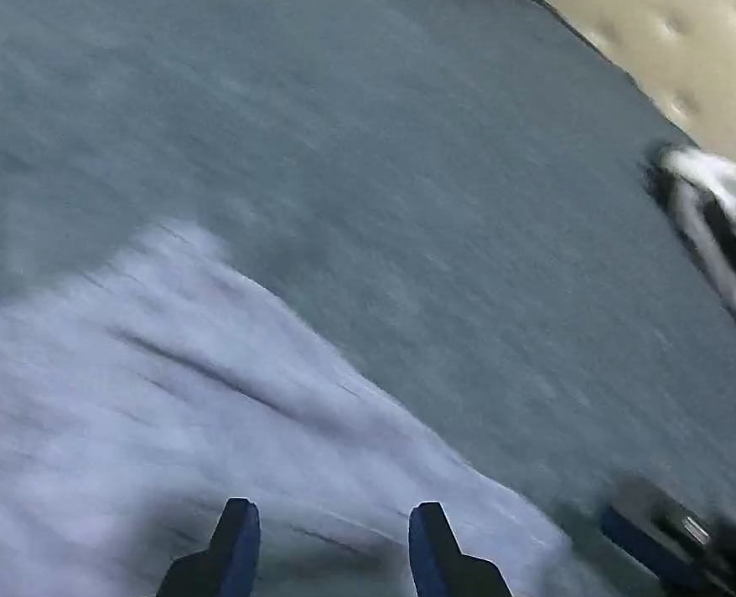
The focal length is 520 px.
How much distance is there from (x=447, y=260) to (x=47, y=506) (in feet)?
0.761

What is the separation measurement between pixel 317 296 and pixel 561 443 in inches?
5.54

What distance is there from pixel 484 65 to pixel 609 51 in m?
0.372

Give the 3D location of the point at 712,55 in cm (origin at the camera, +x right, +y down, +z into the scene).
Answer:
(51.1, -38.3, 58.5)

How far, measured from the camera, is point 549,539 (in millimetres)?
203

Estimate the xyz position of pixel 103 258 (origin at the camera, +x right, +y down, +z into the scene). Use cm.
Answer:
(-11.2, -2.0, 20.3)

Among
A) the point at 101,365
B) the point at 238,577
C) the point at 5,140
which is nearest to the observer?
the point at 238,577

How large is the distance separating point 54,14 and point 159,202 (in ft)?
0.886

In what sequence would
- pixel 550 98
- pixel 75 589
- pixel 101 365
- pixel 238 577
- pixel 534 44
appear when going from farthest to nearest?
pixel 534 44, pixel 550 98, pixel 101 365, pixel 75 589, pixel 238 577

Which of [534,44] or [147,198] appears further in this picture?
[534,44]

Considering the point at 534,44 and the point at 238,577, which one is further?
the point at 534,44

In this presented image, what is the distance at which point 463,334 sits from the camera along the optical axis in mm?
260

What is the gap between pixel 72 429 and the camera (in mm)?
143

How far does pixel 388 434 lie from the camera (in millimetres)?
196

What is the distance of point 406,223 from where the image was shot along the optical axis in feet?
0.973

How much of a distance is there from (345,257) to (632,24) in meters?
0.761

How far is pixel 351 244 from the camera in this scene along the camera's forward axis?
0.266m

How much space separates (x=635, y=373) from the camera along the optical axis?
299mm

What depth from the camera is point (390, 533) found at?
0.172 meters

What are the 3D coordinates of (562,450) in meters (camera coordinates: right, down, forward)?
(0.099, 0.073, 0.240)

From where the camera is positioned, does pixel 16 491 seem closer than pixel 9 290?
Yes

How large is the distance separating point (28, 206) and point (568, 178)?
1.346 ft

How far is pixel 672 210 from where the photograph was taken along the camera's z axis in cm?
46.3
